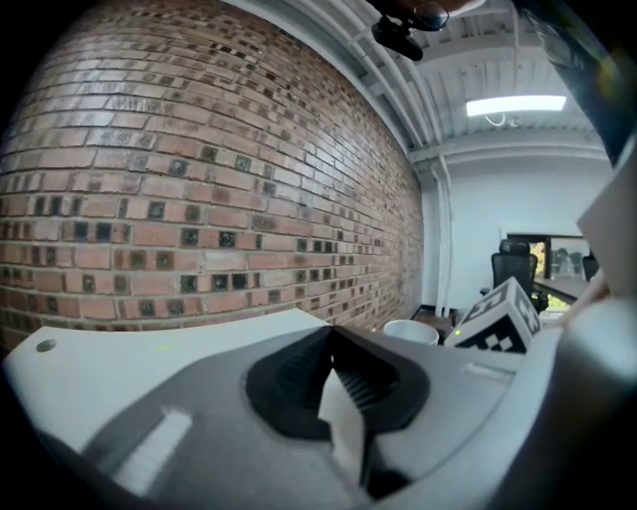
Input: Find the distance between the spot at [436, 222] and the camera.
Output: 208.6 cm
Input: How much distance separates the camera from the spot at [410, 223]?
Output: 158.4 cm
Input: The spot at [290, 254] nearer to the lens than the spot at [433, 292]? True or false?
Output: True
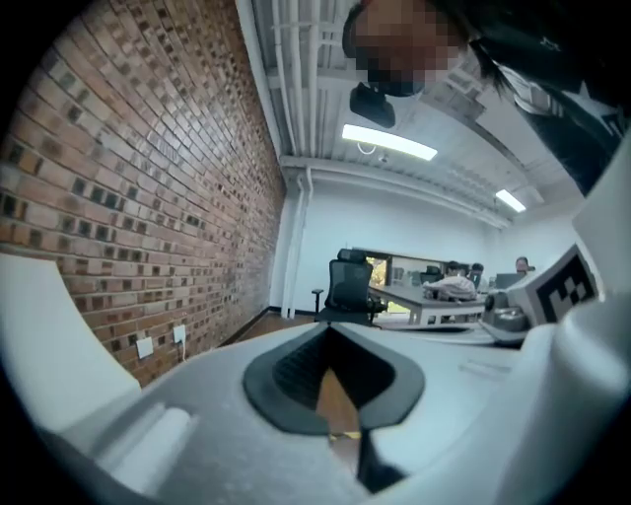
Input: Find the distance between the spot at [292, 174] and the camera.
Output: 214.2 cm
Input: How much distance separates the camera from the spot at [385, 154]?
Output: 169.4 cm
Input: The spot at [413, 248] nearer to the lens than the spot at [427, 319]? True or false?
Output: False
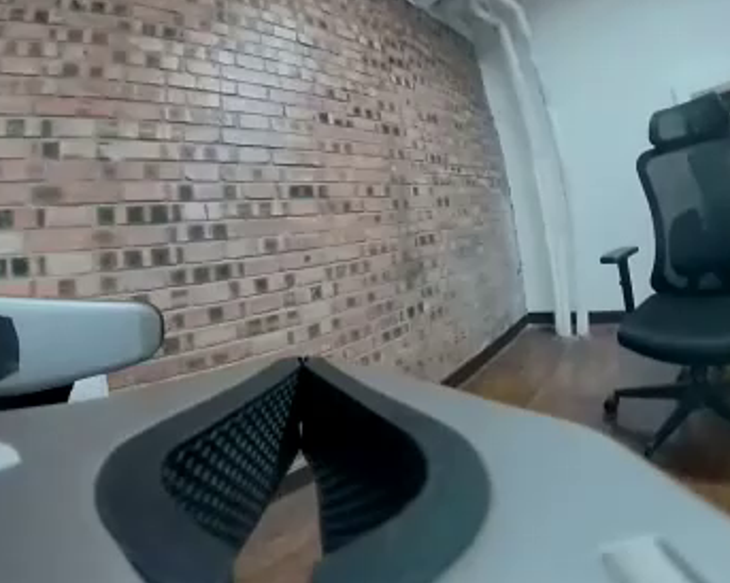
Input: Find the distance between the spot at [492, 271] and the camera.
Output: 199.2 cm
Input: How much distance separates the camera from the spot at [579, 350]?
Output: 178.3 cm
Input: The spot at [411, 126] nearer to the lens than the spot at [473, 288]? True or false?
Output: True
